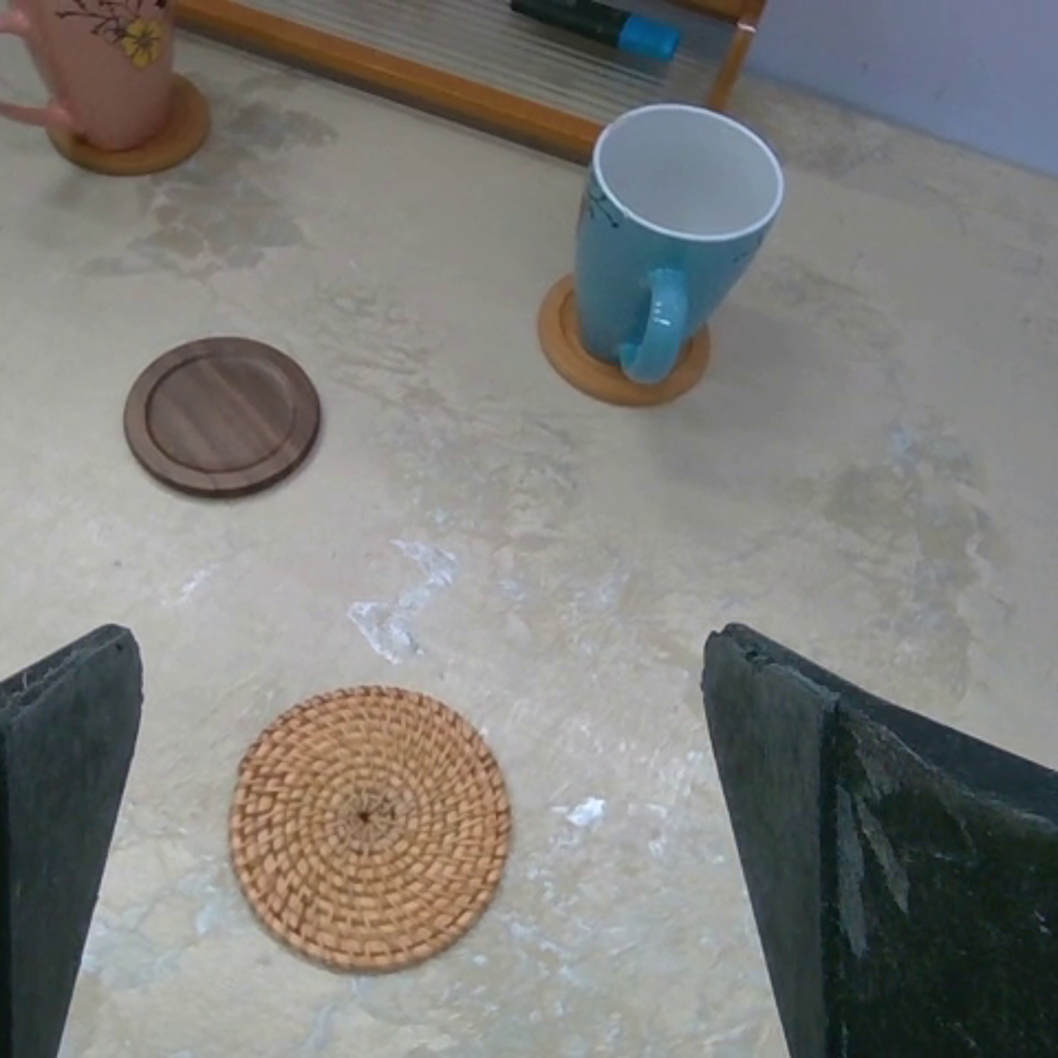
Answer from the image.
200 millimeters wide hole, the tan coaster at x=371, y=810 pass or not
Answer yes or no.
yes

The dark brown coaster at x=223, y=413 — how wide is it in reality (millimetres)? Use a full sentence.
For the dark brown coaster at x=223, y=413, the width is 89 millimeters.

Distance between the dark brown coaster at x=223, y=413 and the tan coaster at x=371, y=810 please
Answer in millimetres. Use a full sentence.
The tan coaster at x=371, y=810 lies at a distance from the dark brown coaster at x=223, y=413 of about 196 millimeters.

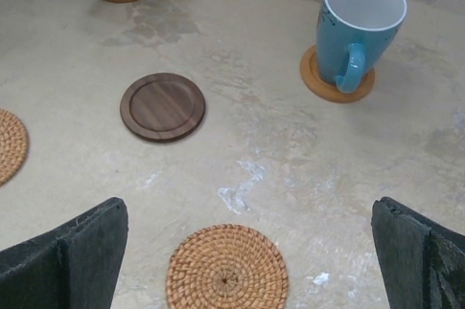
Distance between the tan coaster at x=227, y=277 and the dark brown coaster at x=163, y=105 please
Answer in millimetres. Use a full sentence.
The dark brown coaster at x=163, y=105 lies at a distance from the tan coaster at x=227, y=277 of about 196 millimeters.

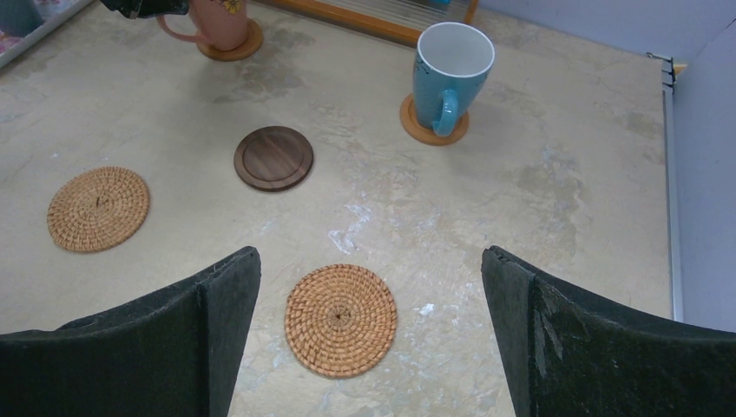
Distance between the woven coaster at x=341, y=307 and the dark coaster at x=274, y=154 please
Answer in millimetres. Use a full sentence.
The dark coaster at x=274, y=154 lies at a distance from the woven coaster at x=341, y=307 of about 194 millimeters.

